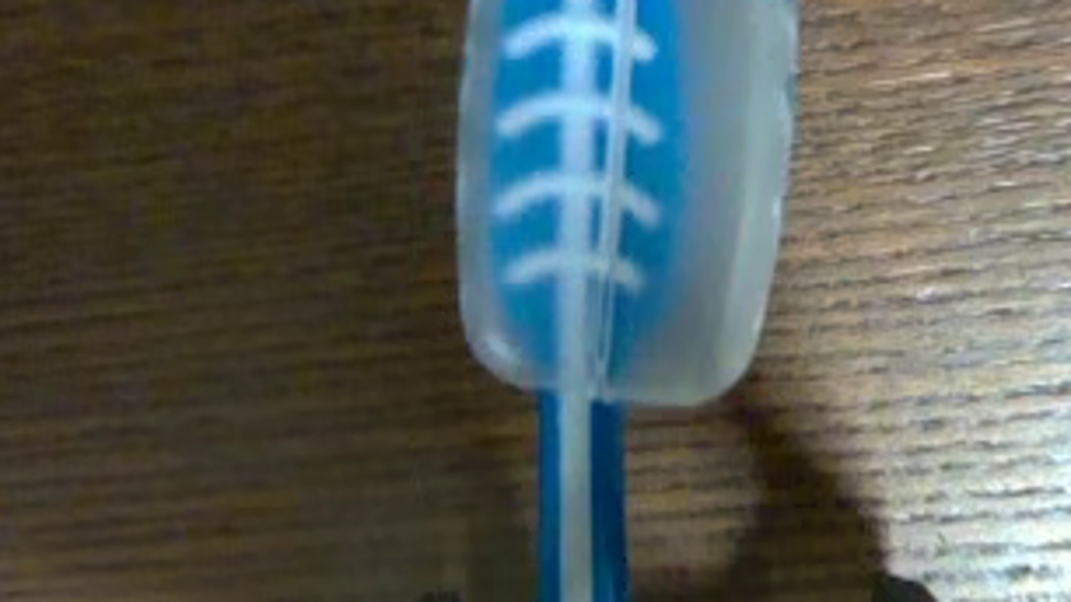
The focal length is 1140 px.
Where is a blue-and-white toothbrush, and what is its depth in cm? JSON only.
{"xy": [628, 50], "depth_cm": 6.8}
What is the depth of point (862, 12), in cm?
8.7
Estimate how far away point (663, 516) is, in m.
0.098
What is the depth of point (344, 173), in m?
0.091
